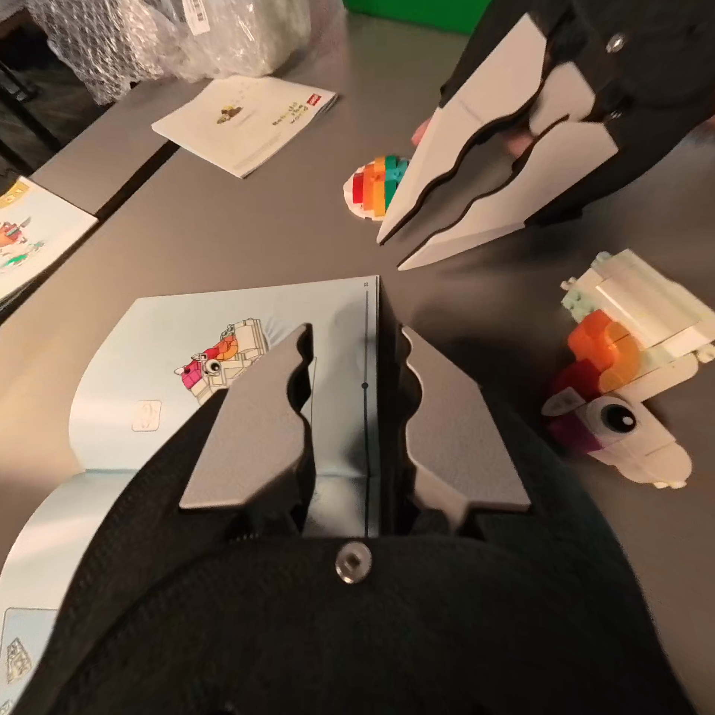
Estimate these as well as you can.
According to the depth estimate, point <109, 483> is 15.7cm from the camera.
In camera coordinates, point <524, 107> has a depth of 12.8cm.
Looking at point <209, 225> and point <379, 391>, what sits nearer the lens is point <379, 391>.
